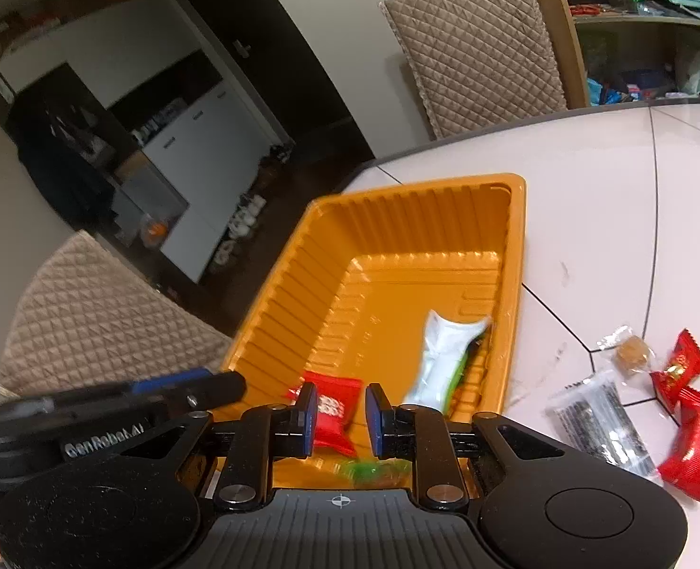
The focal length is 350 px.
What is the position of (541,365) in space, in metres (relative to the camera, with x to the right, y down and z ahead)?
(0.138, 0.056, 0.223)

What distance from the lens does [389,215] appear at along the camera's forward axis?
0.333 metres

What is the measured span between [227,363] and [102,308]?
2.102ft

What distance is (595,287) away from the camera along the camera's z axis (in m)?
0.235

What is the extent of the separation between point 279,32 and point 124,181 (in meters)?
1.626

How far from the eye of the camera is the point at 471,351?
9.85 inches

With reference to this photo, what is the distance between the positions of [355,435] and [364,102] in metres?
1.273

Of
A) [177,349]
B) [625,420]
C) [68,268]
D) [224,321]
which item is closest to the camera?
[625,420]

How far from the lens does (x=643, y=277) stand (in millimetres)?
215

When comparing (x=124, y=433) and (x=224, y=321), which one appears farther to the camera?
(x=224, y=321)

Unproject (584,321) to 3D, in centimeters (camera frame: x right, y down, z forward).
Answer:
(17.8, 2.5, 22.5)

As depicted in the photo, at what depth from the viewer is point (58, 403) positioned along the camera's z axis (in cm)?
13.3

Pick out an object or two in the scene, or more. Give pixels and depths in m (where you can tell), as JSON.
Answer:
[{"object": "white-and-green packet", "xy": [441, 358], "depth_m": 0.237}, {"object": "orange plastic tray", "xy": [293, 301], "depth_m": 0.325}, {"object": "brown candy", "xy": [630, 351], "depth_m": 0.179}, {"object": "blurred green sweet", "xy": [374, 472]}, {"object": "red snack packet", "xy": [336, 405], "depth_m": 0.248}]

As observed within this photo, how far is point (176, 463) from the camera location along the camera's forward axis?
61 mm

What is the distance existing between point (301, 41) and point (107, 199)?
1.812m

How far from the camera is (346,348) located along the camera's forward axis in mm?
315

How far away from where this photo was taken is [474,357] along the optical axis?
248 mm

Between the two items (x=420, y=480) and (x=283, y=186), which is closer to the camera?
(x=420, y=480)
